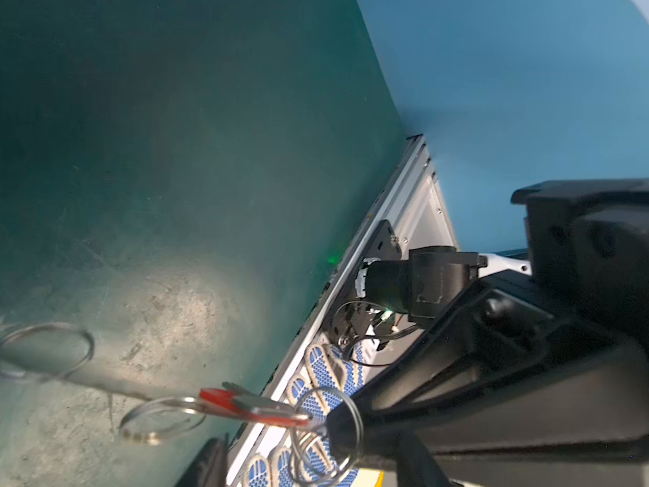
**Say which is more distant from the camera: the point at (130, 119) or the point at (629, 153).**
the point at (629, 153)

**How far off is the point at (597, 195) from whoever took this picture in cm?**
10.3 cm

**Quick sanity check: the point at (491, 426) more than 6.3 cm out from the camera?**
yep

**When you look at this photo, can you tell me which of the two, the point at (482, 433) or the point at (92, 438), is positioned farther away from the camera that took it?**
the point at (92, 438)

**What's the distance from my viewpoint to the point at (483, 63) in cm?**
53.2 cm

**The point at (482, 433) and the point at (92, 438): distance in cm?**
24.9 cm

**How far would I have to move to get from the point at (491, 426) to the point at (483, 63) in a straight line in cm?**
56.1 cm

